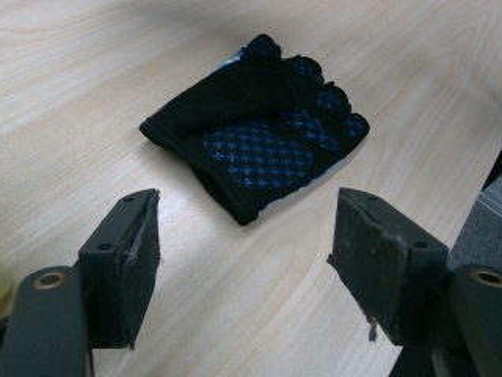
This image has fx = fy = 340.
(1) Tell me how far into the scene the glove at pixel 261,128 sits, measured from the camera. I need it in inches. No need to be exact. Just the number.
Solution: 7
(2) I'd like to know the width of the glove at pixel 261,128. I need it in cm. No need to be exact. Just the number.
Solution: 7
